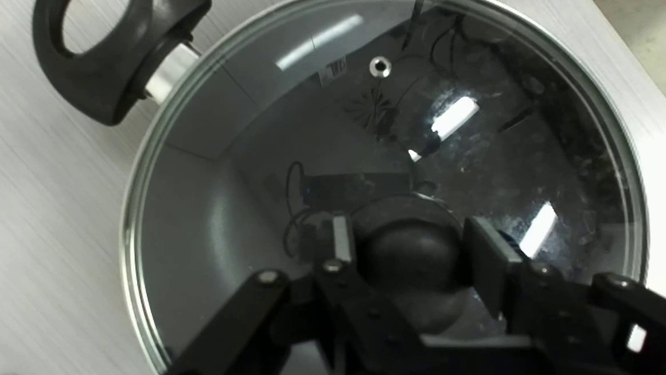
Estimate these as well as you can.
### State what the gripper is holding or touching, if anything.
The gripper's fingers are on either side of the round black knob of a glass lid.

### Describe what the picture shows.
A black robotic gripper is positioned around the black knob of a round glass lid with a metal rim, with a black handle sticking out at the upper left.

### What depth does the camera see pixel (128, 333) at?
around 12.6in

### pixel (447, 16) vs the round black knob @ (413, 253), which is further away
pixel (447, 16)

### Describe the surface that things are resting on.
Things are resting on a light grey surface with a fine, streaky grain.

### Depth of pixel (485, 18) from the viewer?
around 8.0in

